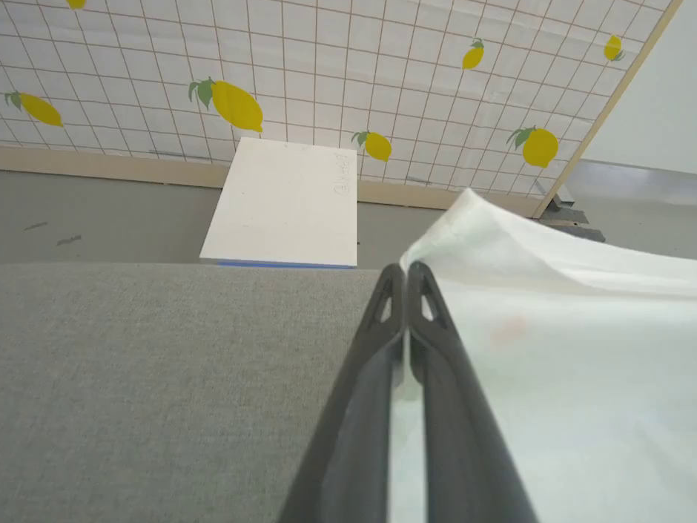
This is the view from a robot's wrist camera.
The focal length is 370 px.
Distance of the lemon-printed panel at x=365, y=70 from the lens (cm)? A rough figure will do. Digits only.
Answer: 61
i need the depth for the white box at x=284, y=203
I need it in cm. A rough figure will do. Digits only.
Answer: 63
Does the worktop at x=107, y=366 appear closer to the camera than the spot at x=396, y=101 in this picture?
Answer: yes
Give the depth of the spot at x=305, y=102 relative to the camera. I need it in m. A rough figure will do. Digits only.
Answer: 0.66
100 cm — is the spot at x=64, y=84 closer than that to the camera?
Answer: yes
